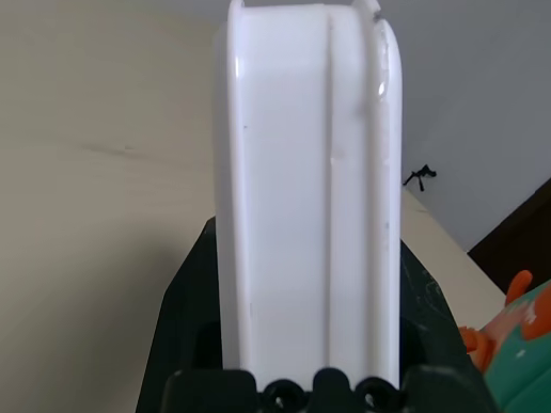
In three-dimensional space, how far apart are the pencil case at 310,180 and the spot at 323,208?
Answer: 5 mm.
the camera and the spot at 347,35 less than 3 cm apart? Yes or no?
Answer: No.
